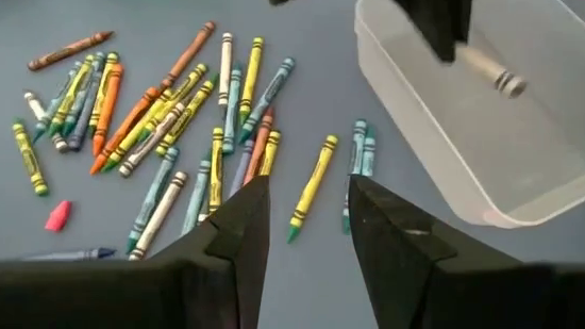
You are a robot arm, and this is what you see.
From the hand's current position, the brown crayon at (42, 62) is to the left.
With respect to the gripper tips, the lateral displacement of the blue crayon at (285, 68) is 0.4 cm left.
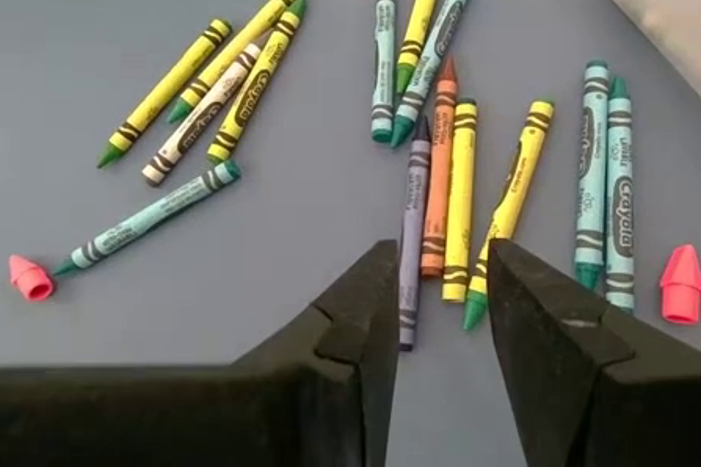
From the hand's current position, the yellow crayon at (130, 130) is to the left.
